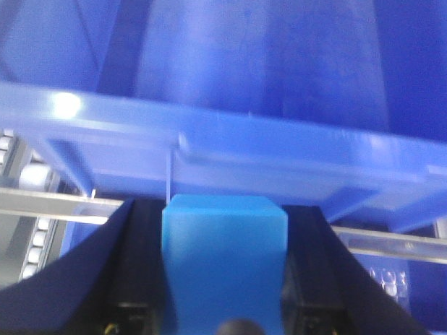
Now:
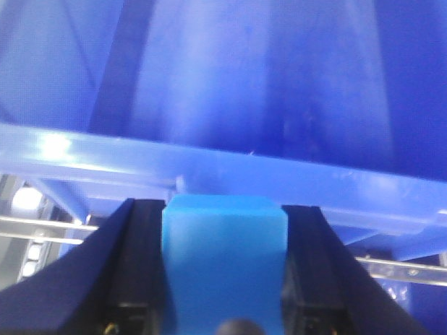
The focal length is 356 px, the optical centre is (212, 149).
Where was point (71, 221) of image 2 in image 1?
[77, 194]
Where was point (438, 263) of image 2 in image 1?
[434, 235]
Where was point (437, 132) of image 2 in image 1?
[432, 109]
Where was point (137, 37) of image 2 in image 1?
[139, 19]
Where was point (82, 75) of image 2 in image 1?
[86, 54]
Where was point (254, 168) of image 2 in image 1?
[253, 128]
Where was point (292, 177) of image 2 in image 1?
[289, 137]
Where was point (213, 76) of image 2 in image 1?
[213, 58]
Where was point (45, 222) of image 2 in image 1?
[52, 195]
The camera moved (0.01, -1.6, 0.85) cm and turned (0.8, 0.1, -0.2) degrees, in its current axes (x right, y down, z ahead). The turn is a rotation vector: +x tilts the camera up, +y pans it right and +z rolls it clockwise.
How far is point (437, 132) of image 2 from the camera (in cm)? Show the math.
Same point in image 1: (432, 109)
Lens distortion: small
With the camera's turn undone = (432, 109) rotated by (-0.8, -0.1, 0.2) degrees = (431, 115)
Parallax in y = 115 - 132 = -17 px
Pixels from centre = 115 - 149 = -34 px
Depth = (focal length * move down - pixels from centre * move ahead) / parallax = (356 * (-1.6) - (-34) * 0.85) / (-17) = (-569.6 - (-28.9)) / (-17) = -540.7 / (-17) = 31.8 cm
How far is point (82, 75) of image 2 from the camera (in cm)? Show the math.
Same point in image 1: (86, 54)
Lens distortion: small
With the camera's turn undone = (86, 54) rotated by (-0.8, -0.1, 0.2) degrees = (86, 59)
Parallax in y = 59 - 75 = -16 px
Pixels from centre = 59 - 149 = -90 px
Depth = (focal length * move down - pixels from centre * move ahead) / parallax = (356 * (-1.6) - (-90) * 0.85) / (-16) = (-569.6 - (-76.5)) / (-16) = -493.1 / (-16) = 30.8 cm
